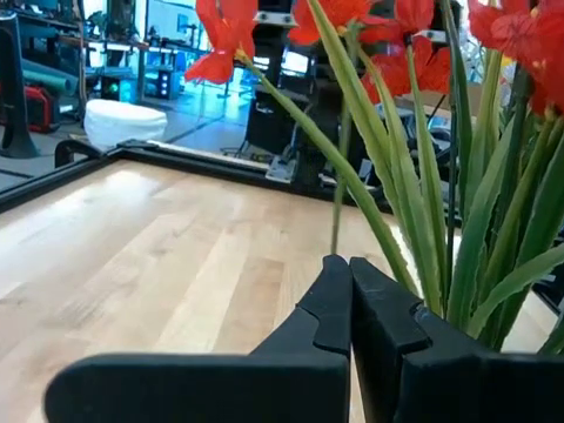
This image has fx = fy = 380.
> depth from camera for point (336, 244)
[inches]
24.0 inches.
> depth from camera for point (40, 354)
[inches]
12.3 inches.
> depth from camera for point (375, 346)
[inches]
3.0 inches.
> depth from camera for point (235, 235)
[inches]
22.7 inches.
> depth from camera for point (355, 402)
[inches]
12.6 inches.
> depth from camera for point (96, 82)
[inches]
186.1 inches.
